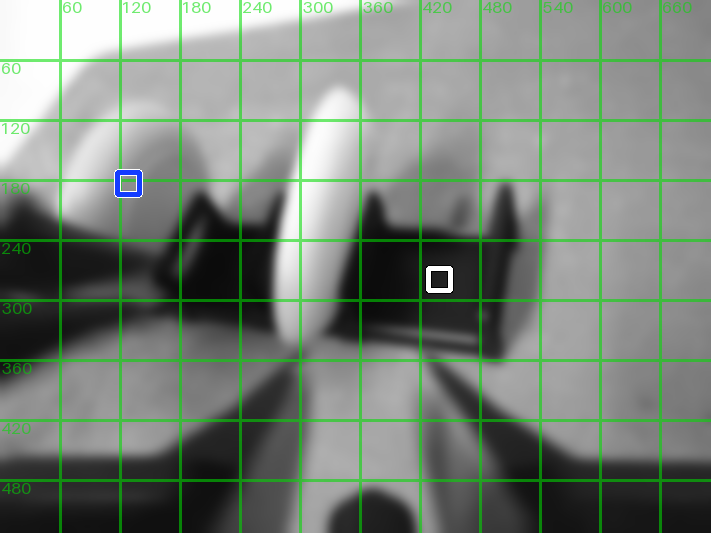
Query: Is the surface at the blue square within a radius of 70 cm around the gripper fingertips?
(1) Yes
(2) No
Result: (1) Yes
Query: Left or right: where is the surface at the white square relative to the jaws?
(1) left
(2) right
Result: (2) right
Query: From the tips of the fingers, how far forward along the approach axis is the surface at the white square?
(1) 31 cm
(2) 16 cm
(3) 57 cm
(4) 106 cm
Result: (1) 31 cm
